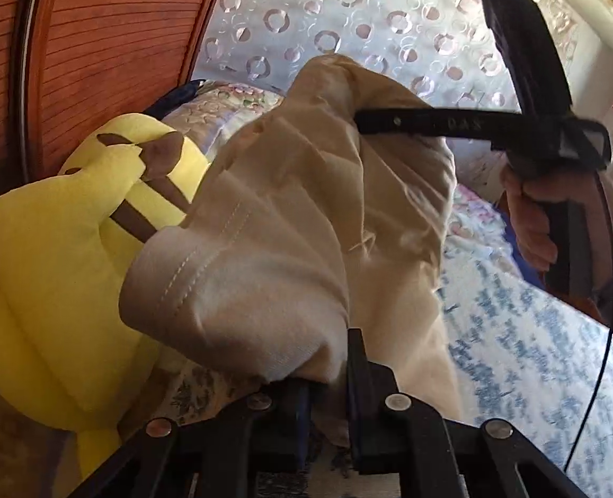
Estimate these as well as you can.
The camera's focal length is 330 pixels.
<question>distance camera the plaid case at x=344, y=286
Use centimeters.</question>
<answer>There isn't a plaid case in this view.</answer>
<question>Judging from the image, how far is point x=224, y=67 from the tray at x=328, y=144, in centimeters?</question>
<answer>I can't tell, because I don't see any tray.</answer>
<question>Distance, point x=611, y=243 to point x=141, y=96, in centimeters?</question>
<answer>92.6 centimeters</answer>
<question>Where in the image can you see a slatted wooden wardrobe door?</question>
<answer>x=99, y=35</answer>
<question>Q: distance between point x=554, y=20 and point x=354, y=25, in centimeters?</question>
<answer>126.8 centimeters</answer>
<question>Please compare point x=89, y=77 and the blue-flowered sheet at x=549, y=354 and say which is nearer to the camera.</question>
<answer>The blue-flowered sheet at x=549, y=354</answer>
